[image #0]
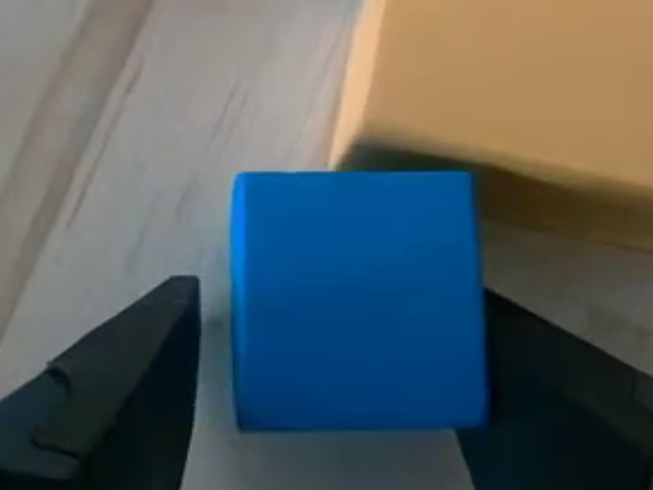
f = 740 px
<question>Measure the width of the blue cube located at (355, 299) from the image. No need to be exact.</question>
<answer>About 1 inch, judging by the image.</answer>
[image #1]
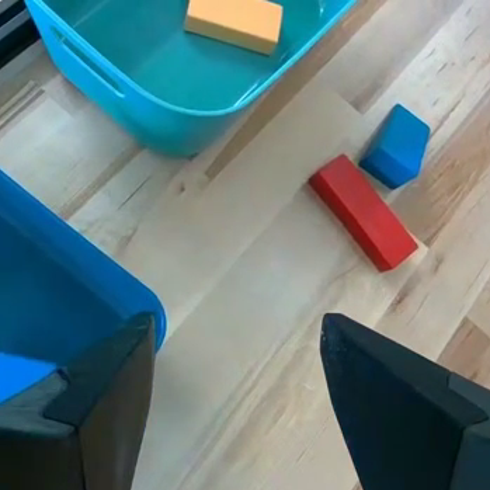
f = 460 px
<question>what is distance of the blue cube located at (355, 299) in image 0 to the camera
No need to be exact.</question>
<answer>The camera is 3 inches from the blue cube located at (355, 299) in image 0.</answer>
